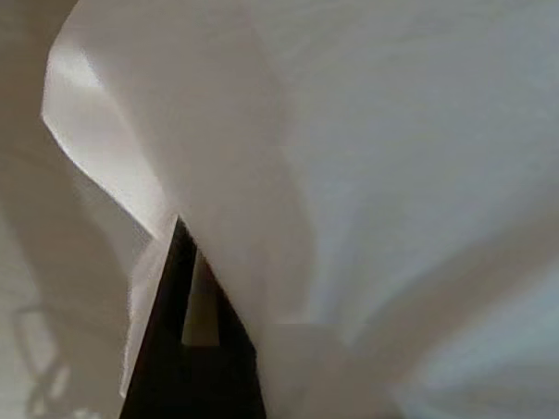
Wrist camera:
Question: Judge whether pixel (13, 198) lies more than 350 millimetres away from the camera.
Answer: Yes.

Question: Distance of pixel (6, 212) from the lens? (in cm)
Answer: 87.0 centimetres.

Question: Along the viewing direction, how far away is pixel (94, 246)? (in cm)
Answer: 86.8 centimetres.

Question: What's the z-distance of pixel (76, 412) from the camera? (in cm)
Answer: 81.1 centimetres.

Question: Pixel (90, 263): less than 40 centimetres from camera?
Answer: No.

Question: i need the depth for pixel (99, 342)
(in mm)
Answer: 836 millimetres.

